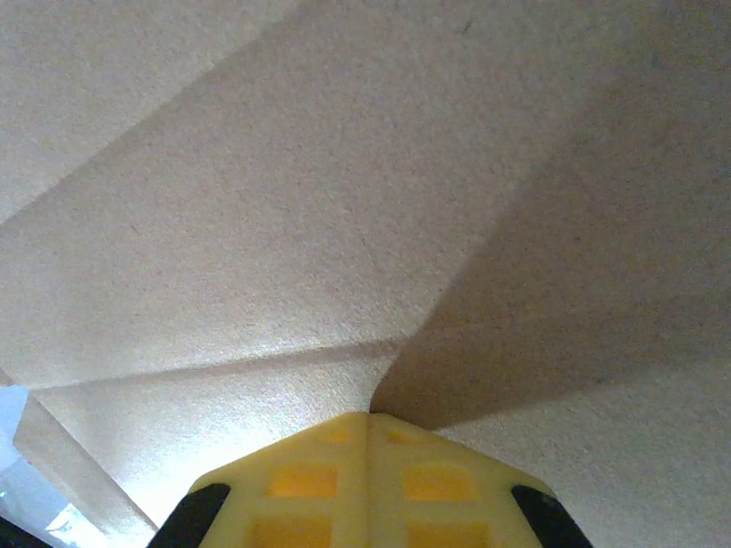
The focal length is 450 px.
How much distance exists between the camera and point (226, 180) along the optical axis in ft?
0.25

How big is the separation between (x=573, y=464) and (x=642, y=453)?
1.1 centimetres

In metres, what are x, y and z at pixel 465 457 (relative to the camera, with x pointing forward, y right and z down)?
(0.072, 0.016, 0.029)

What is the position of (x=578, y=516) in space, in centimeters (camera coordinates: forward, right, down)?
(8.5, 4.1, 4.7)

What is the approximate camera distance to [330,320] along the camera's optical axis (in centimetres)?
8.4

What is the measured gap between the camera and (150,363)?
0.12m

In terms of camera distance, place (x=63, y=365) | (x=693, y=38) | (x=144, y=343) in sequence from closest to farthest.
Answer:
1. (x=693, y=38)
2. (x=144, y=343)
3. (x=63, y=365)

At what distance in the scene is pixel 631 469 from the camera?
0.243ft

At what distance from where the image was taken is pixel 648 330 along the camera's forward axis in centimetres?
6.0

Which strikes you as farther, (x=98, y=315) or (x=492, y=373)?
(x=98, y=315)

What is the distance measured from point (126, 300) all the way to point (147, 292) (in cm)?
1.0

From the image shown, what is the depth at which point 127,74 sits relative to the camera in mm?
73

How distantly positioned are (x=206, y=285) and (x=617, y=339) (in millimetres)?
76

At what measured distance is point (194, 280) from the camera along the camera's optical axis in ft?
0.31

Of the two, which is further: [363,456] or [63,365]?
[63,365]

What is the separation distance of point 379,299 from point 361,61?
37mm

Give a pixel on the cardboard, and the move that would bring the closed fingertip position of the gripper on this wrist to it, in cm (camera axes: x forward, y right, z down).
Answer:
(344, 206), offset (-2.4, -0.4, -4.4)

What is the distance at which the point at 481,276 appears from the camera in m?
0.07
